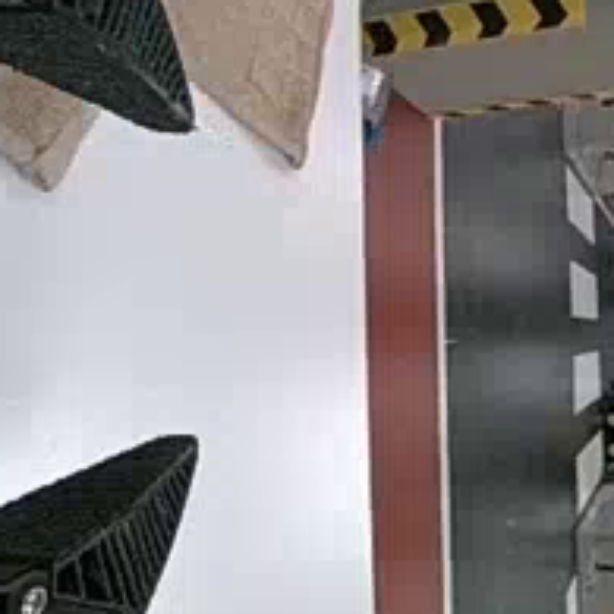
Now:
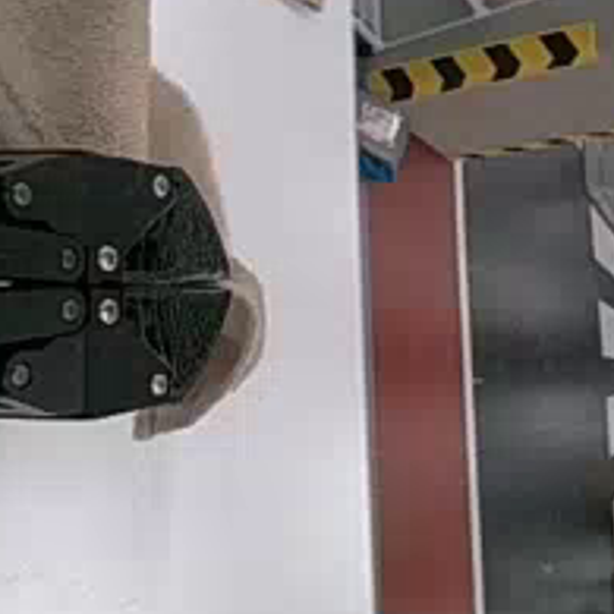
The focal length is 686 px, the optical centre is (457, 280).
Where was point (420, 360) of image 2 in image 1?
[395, 319]
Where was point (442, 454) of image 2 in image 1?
[414, 413]
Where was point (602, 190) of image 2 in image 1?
[578, 149]
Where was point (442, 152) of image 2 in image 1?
[423, 110]
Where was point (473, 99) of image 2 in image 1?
[458, 56]
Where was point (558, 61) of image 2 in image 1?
[546, 22]
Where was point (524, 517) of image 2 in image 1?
[491, 473]
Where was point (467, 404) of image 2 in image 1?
[440, 360]
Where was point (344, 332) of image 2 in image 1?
[351, 326]
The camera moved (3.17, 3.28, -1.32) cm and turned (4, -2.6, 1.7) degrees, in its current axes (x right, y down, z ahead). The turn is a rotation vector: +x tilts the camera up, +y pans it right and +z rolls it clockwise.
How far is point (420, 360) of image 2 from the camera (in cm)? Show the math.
Match in image 1: (395, 319)
Lens distortion: small
Without the rotation = (395, 319) rotated by (-4, 2.6, -1.7) degrees = (428, 368)
Shift in x = 428 - 420 = 8 px, too small to triangulate
Estimated depth ≈ 260.3 cm
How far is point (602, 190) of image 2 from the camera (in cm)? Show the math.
Match in image 1: (578, 149)
Lens distortion: small
Without the rotation = (578, 149) rotated by (-4, 2.6, -1.7) degrees = (606, 193)
Shift in x = 606 - 602 = 4 px, too small to triangulate
Estimated depth ≈ 710.9 cm
